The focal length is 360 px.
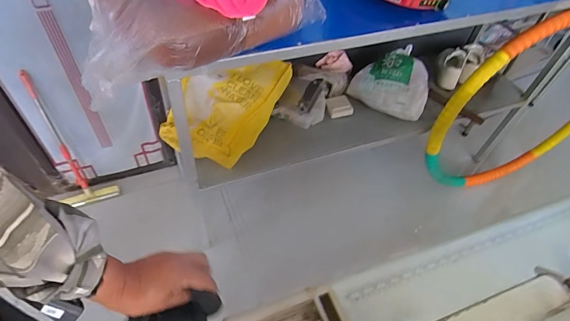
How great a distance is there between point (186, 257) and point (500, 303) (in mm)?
523

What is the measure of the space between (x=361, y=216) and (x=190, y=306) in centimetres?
115.5

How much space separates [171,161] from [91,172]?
33.1 centimetres

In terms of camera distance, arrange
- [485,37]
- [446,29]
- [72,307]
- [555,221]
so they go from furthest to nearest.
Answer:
1. [485,37]
2. [446,29]
3. [555,221]
4. [72,307]

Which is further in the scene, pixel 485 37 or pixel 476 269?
pixel 485 37

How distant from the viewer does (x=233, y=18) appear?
0.70 m

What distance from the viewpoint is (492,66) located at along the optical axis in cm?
118.1

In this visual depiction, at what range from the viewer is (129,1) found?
70.9 cm

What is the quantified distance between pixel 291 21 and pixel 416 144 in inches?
57.96

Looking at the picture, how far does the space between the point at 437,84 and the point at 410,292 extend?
1.24 m

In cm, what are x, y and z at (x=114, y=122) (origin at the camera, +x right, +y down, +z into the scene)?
(-66.4, -15.0, 139.8)

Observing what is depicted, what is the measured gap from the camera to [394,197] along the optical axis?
1.57m

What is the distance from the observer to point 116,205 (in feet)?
5.12

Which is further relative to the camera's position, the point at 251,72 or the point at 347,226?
the point at 347,226

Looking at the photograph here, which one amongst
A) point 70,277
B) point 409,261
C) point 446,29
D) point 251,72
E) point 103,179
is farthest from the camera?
point 103,179

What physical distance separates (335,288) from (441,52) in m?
1.41

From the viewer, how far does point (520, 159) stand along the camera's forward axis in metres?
1.83

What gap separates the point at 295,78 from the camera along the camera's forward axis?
1.31 m

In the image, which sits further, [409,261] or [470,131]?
[470,131]

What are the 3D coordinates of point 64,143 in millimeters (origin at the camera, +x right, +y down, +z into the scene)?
(-838, -64, 1362)

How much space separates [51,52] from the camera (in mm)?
1120

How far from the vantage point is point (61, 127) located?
1.31 meters

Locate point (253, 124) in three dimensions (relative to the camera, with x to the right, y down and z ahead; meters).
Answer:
(-0.099, -0.113, 1.132)
